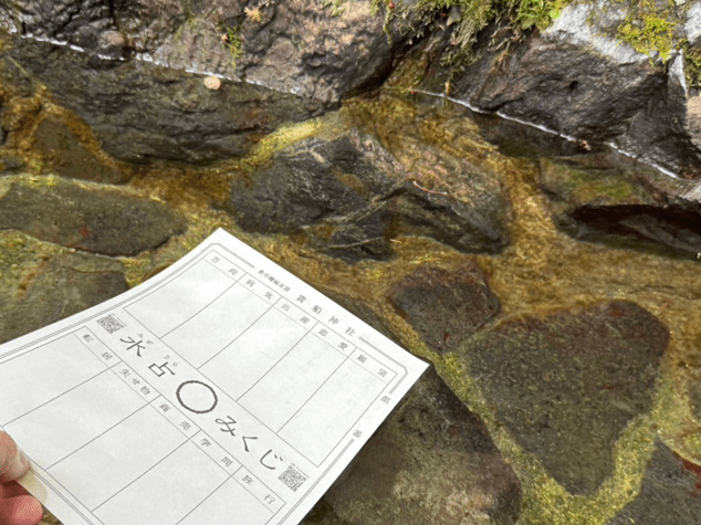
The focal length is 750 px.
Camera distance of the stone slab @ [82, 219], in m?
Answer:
approximately 0.819 m
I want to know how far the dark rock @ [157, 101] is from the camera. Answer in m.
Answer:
approximately 0.871 m
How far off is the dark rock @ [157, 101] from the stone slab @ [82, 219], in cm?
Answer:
approximately 16.8 cm
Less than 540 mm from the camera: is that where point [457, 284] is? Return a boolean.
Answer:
false
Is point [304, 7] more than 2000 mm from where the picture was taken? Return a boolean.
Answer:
false
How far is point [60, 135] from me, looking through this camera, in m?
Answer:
approximately 0.873 m
